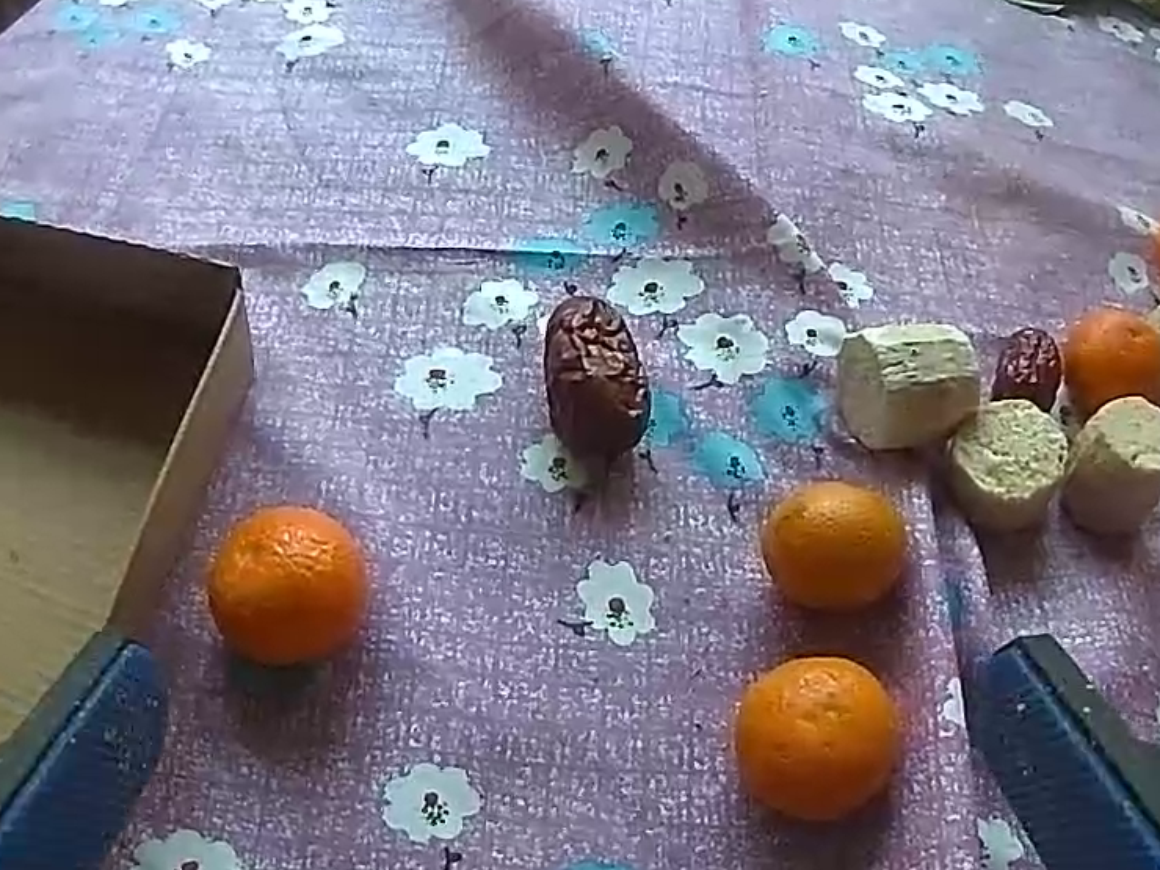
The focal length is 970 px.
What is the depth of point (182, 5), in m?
0.377
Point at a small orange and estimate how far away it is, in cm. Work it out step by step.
Position in the image: (834, 544)
Opposite edges: (833, 480), (833, 609)
Size in pixels = 609 - 480 = 129 px
True size ≈ 2.9 cm
Distance = focal length · true size / size in pixels = 970 · 2.9 / 129 = 21.8 cm
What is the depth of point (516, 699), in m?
0.207
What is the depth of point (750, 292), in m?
0.283
